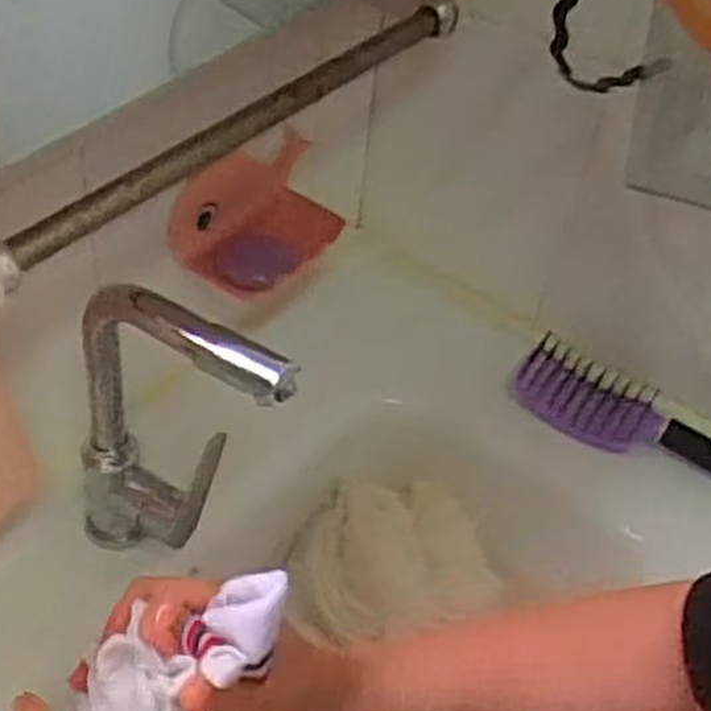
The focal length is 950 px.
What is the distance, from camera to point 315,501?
83.8cm

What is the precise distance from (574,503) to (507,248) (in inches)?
8.97

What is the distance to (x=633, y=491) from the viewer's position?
0.814 m

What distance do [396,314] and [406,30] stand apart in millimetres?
313

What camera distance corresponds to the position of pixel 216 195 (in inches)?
29.02

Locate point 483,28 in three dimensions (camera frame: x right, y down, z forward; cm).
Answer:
(10.1, -26.1, 80.2)

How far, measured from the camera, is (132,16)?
1301 millimetres

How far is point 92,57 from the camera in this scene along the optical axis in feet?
4.472

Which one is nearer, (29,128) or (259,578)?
(259,578)

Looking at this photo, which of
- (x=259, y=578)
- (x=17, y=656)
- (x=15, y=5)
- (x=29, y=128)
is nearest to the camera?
(x=259, y=578)

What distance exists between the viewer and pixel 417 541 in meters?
0.774

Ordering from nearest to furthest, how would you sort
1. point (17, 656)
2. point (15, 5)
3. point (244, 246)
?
point (17, 656) < point (244, 246) < point (15, 5)

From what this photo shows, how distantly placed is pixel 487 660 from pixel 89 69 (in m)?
1.143

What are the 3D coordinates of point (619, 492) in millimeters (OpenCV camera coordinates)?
(220, 116, 815)

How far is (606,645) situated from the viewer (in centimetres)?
50.2

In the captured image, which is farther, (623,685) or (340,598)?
(340,598)

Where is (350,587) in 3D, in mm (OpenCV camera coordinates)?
(-4, 187, 759)

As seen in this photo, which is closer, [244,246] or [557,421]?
[244,246]

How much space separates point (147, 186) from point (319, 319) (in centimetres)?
41.5

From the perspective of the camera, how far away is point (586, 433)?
831mm

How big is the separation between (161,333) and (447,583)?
0.340 m

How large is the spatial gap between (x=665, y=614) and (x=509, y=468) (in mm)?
323

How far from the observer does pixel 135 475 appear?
0.665 m
